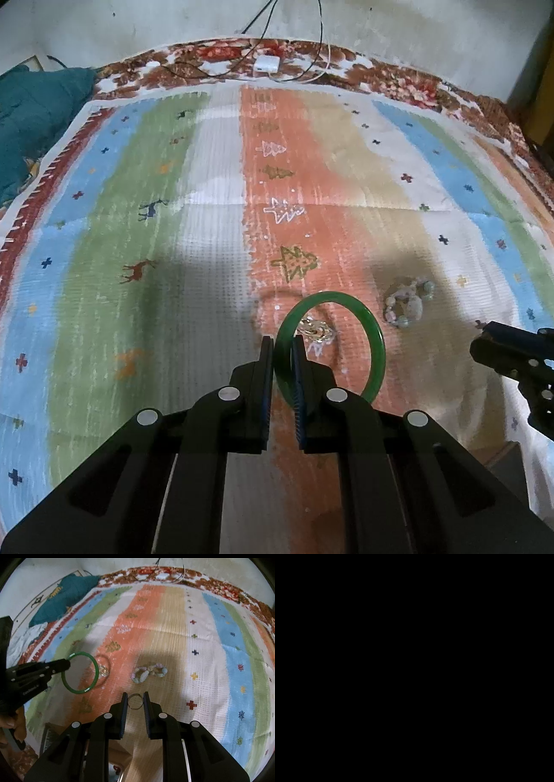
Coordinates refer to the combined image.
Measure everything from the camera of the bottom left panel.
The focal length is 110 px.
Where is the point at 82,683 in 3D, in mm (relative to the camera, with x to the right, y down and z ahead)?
(-121, 28, 211)

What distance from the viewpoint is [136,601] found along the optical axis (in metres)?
0.354

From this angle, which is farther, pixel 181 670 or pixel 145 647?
pixel 145 647

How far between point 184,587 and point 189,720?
61.5 centimetres

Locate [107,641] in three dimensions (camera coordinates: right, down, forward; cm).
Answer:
(-7.7, -7.6, 26.1)

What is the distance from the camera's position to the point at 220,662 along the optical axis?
18.4cm

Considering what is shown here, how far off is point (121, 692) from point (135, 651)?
0.309ft

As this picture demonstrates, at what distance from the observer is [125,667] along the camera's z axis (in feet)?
0.707

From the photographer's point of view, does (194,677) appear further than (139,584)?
No

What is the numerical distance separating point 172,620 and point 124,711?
0.920 feet

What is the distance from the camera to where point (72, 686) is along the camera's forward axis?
0.690ft

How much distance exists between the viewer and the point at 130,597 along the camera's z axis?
38.2 cm

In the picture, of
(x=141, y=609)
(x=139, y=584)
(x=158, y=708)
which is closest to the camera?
(x=158, y=708)

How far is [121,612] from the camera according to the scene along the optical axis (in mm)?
324

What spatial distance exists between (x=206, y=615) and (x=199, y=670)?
9.39 inches

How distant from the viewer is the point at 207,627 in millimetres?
241

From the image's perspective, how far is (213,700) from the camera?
5.99 inches

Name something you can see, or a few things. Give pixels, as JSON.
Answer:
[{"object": "small metal ring", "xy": [135, 704]}, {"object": "beaded bracelet", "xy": [149, 672]}]
